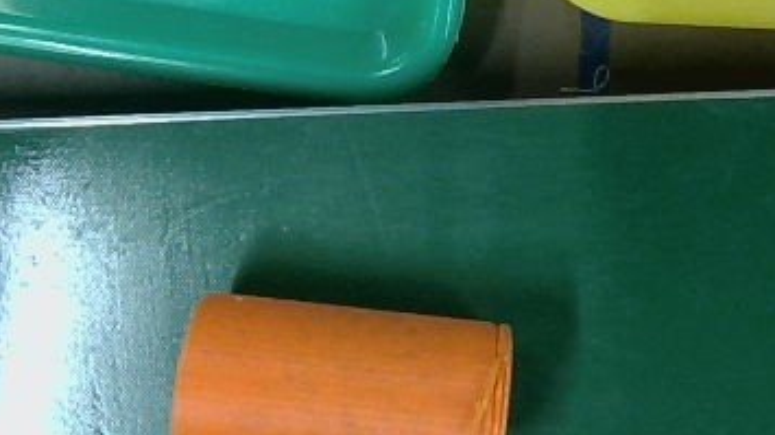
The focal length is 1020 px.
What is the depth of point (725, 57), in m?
0.333
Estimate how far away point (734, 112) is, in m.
0.268
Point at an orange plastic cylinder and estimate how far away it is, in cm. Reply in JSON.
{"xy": [293, 390], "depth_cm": 25.1}
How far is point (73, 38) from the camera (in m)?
0.307
